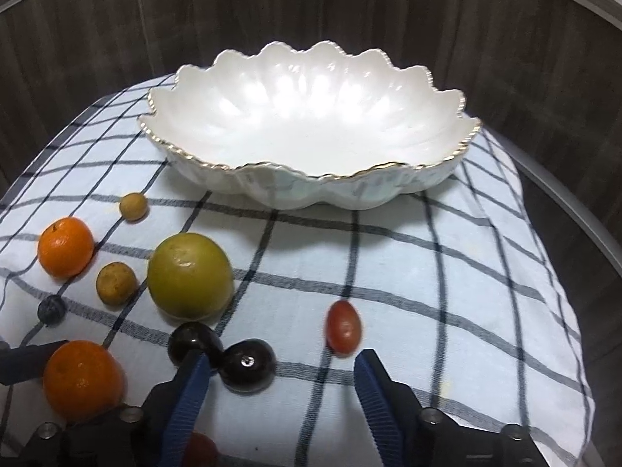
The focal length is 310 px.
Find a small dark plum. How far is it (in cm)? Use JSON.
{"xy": [247, 368], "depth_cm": 13.5}
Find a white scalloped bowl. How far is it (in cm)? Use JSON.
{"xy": [292, 128], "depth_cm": 28.9}
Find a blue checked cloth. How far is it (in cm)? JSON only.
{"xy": [447, 276], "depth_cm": 18.3}
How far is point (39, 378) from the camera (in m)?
0.141
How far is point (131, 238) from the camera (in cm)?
21.3
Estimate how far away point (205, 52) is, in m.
0.543
